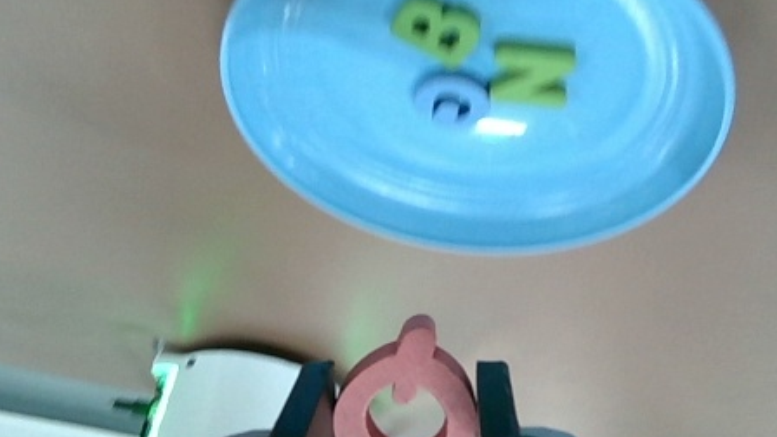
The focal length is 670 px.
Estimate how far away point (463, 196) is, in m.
0.332
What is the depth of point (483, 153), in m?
0.311
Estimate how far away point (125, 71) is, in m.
0.303
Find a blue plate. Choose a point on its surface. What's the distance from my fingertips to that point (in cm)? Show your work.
Where the fingertips would meet: pixel (403, 396), depth ≈ 16.4 cm
Blue plate: pixel (635, 61), depth ≈ 25.5 cm
Ahead = object depth - fingertip depth = 25.5 - 16.4 = 9.1 cm
Right of the fingertips ≈ 8.2 cm
Down from the fingertips ≈ -9.4 cm
Total distance = √(ahead² + right² + down²) = √(9.1² + 8.2² + (-9.4)²) = 15.4 cm
